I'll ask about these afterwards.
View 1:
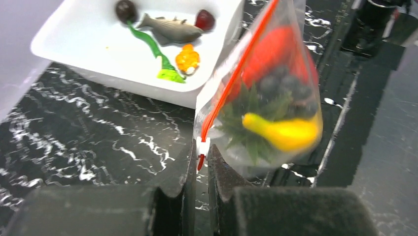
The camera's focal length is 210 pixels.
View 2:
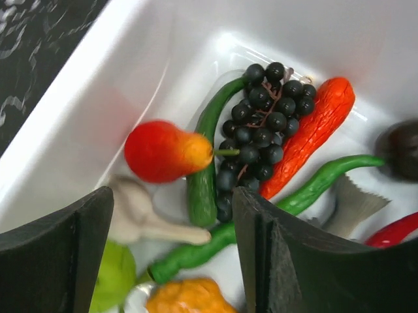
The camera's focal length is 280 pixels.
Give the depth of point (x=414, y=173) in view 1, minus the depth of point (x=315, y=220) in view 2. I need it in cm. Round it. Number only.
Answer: 9
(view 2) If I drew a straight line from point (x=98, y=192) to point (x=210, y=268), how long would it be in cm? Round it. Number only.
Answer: 18
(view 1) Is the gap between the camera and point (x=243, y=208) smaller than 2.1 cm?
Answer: no
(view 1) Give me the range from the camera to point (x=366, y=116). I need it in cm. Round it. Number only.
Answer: 41
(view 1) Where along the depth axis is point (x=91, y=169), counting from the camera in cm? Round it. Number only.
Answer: 48
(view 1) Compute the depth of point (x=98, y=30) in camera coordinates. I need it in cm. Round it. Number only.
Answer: 59
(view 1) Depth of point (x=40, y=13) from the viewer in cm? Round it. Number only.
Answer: 59
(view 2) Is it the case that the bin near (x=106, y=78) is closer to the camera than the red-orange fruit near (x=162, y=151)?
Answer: yes
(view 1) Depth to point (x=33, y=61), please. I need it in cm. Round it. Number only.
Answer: 63
